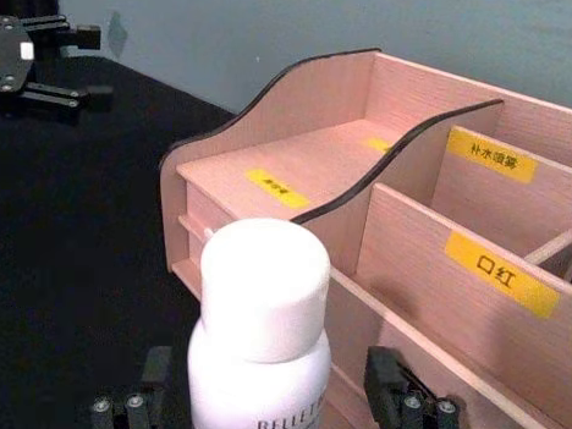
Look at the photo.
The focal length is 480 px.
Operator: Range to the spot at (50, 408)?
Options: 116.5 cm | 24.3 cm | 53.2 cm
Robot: 24.3 cm
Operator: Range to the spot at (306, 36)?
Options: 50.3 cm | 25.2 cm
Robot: 50.3 cm
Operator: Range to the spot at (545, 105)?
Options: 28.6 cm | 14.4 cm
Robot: 28.6 cm
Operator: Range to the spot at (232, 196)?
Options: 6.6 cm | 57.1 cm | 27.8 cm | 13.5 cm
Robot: 27.8 cm
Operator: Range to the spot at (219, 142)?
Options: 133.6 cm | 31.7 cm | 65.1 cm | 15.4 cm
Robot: 31.7 cm
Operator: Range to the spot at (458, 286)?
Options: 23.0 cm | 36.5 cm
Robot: 23.0 cm
